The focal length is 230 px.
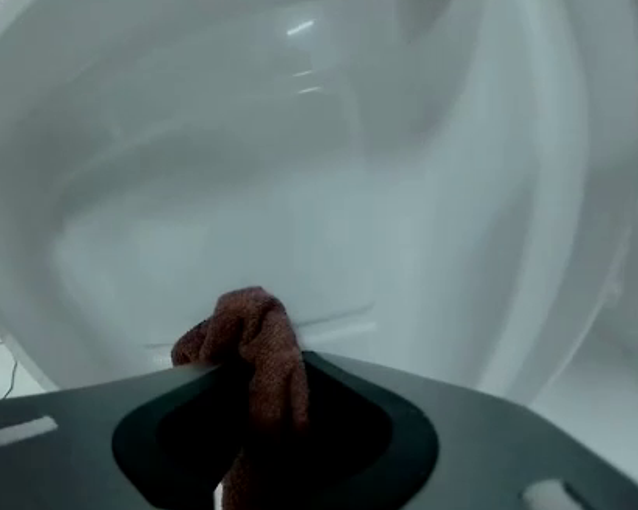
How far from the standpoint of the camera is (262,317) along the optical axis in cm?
10.2

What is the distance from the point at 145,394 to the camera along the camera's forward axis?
0.05 meters

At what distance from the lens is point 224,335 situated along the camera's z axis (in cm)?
9.7

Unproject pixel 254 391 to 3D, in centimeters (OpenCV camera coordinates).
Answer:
(-2.5, 5.8, 8.9)

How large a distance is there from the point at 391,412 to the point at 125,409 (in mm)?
73

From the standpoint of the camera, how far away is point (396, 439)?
49mm

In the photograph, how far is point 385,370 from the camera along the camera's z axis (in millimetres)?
87

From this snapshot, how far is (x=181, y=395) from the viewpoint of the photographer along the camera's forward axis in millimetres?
59

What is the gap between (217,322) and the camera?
3.88 inches

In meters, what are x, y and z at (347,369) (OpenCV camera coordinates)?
(0.012, 0.044, 0.088)

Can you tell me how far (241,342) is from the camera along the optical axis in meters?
0.10

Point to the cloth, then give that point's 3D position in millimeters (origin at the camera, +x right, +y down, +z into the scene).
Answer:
(252, 350), at (-28, 42, 95)
